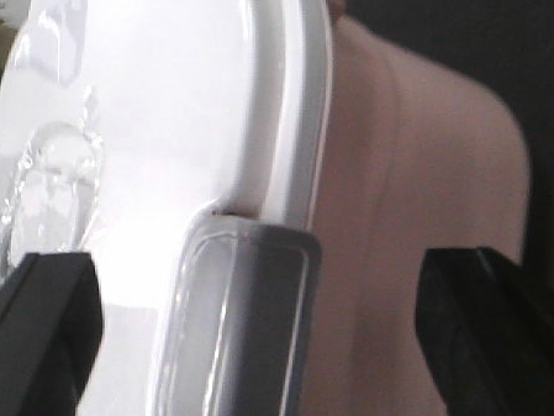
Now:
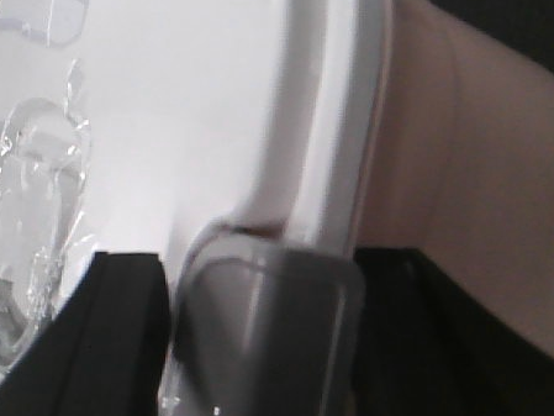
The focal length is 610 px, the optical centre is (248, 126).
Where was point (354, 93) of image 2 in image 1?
[299, 102]
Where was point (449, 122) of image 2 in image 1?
[385, 125]
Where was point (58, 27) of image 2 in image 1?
[71, 63]
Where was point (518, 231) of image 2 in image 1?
[454, 213]
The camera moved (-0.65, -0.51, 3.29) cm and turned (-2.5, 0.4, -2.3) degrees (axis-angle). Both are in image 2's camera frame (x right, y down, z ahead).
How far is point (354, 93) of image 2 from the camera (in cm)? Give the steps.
Same point in image 1: (299, 102)
Lens distortion: small
Corrected for the turn = (299, 102) rotated by (2.5, -0.4, 2.3) degrees = (296, 77)
Parallax in x = 296 − 354 = -58 px
Pixels from centre = 296 − 248 = 48 px
Depth = (focal length × move right − pixels from centre × move ahead) / parallax = (610 × (-0.65) − 48 × 3.29) / (-58) = (-396.5 − 157.92) / (-58) = -554.42 / (-58) = 9.6 cm
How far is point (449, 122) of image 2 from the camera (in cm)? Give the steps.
Same point in image 1: (385, 125)
Lens distortion: small
Corrected for the turn = (385, 125) rotated by (2.5, -0.4, 2.3) degrees = (381, 104)
Parallax in x = 381 − 449 = -68 px
Pixels from centre = 381 − 248 = 133 px
Depth = (focal length × move right − pixels from centre × move ahead) / parallax = (610 × (-0.65) − 133 × 3.29) / (-68) = (-396.5 − 437.57) / (-68) = -834.07 / (-68) = 12.3 cm
